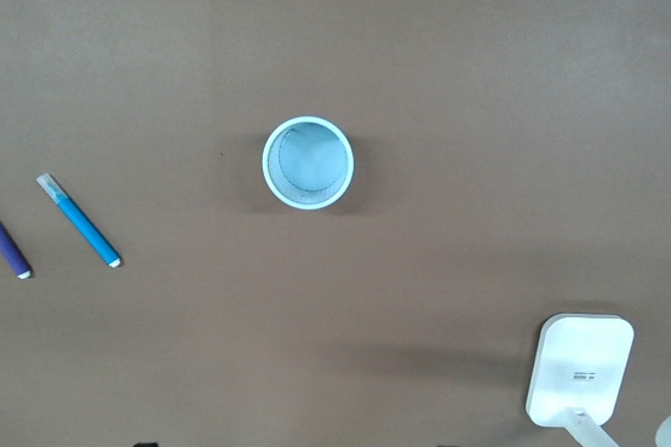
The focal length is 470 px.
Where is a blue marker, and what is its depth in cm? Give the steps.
Location: (80, 221)
Opposite edges: (42, 175), (117, 265)
Apparent size = sqrt((117 - 42)**2 + (265 - 175)**2) = 117 px
Physical size ~ 13.5 cm
Distance from the camera = focal length * physical size / apparent size = 470 * 13.5 / 117 = 54.2 cm
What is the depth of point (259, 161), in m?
0.552
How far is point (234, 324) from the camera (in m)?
0.620
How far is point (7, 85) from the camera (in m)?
0.524
